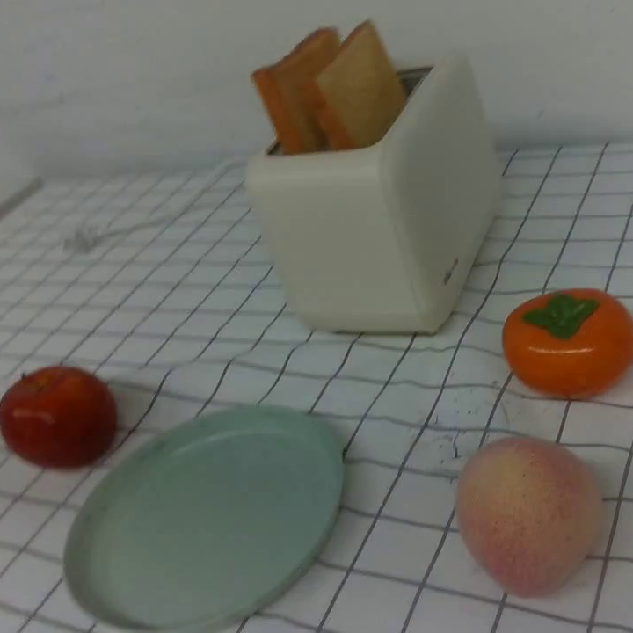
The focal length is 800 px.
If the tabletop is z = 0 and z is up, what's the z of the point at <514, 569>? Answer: Approx. 35 mm
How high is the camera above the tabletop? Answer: Approx. 369 mm
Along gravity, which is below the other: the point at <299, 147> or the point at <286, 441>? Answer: The point at <286, 441>
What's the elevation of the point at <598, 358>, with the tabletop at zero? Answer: Approx. 42 mm
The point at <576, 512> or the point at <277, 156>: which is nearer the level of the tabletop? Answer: The point at <576, 512>
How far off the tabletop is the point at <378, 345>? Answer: Approx. 0 mm
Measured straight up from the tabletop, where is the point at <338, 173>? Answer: Approx. 156 mm
